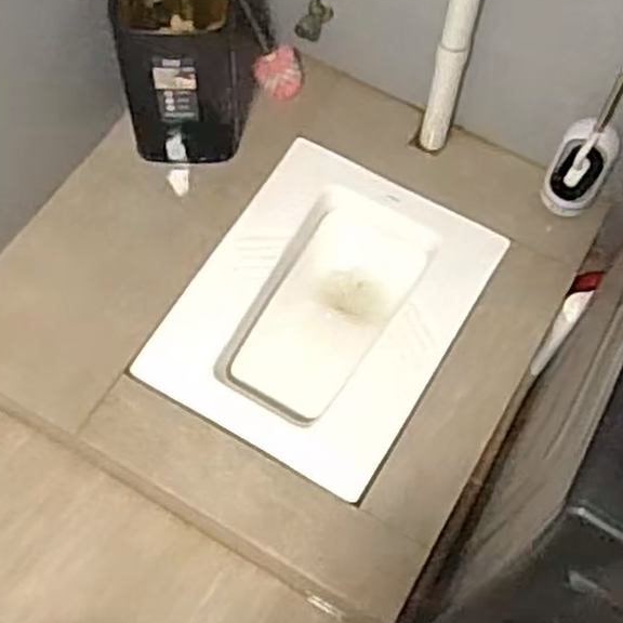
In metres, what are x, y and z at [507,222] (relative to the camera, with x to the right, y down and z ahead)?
(0.399, -0.181, 1.712)

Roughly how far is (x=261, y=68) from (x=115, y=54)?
11.70 inches

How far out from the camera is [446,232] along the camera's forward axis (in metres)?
1.606

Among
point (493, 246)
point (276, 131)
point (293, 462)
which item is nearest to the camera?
point (293, 462)

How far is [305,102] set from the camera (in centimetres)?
179.8

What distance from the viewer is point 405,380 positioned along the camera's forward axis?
1.458 metres

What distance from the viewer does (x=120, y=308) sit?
5.289 ft

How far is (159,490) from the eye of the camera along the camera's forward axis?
137.1 cm

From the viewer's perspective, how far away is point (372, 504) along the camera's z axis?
4.402 feet

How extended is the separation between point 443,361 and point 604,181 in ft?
1.507

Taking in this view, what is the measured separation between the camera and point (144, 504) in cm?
148.7

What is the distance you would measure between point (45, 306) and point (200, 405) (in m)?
0.361

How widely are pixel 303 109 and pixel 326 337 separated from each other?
0.552 metres

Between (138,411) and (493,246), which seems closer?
(138,411)

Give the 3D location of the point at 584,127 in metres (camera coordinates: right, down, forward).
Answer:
(0.481, -0.325, 1.486)

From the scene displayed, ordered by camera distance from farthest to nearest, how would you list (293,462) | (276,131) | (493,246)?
(276,131) → (493,246) → (293,462)

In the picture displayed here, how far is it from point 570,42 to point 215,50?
63.4 centimetres

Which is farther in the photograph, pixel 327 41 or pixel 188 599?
pixel 327 41

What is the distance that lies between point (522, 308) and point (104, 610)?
882 mm

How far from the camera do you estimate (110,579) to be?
4.689 feet

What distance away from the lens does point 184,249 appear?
5.405 ft

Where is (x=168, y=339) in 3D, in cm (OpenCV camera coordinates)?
(-24.9, 4.8, 147.7)

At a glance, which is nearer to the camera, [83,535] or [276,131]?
[83,535]
